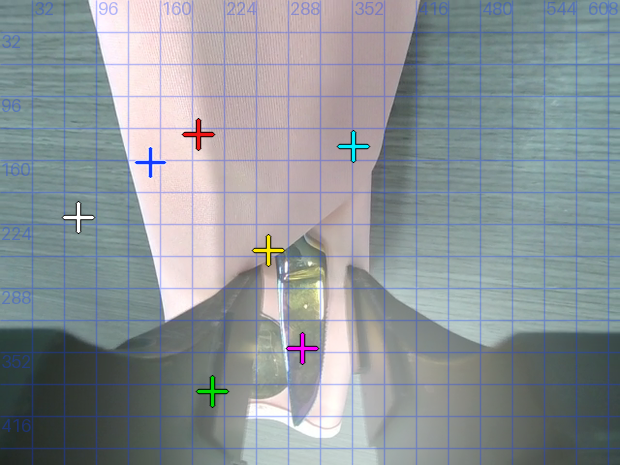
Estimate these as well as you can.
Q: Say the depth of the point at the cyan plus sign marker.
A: 12.1 centimetres
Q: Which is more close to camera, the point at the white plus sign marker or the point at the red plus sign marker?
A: the point at the red plus sign marker
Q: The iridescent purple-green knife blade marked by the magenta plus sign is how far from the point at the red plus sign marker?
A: 9.0 centimetres
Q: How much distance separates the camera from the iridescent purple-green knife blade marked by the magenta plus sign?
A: 15.2 centimetres
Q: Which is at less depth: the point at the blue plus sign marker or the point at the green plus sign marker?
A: the point at the green plus sign marker
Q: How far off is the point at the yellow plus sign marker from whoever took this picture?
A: 13.9 centimetres
